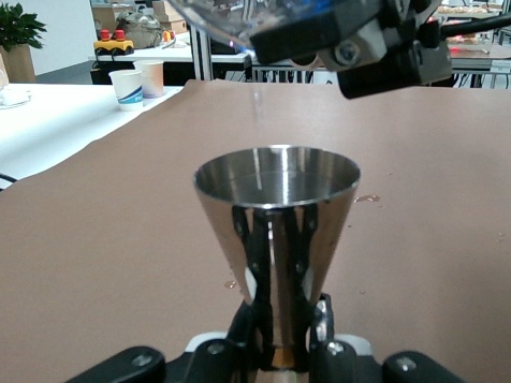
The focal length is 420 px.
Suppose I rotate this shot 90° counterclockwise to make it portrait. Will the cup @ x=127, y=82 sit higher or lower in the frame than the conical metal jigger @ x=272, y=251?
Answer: Lower
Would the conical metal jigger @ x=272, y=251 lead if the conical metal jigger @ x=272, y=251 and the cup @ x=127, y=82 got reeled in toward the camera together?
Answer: Yes
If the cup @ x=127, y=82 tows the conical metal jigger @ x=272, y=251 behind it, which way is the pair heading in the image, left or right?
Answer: Left
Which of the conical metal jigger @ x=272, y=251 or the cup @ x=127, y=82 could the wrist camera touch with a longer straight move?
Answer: The cup
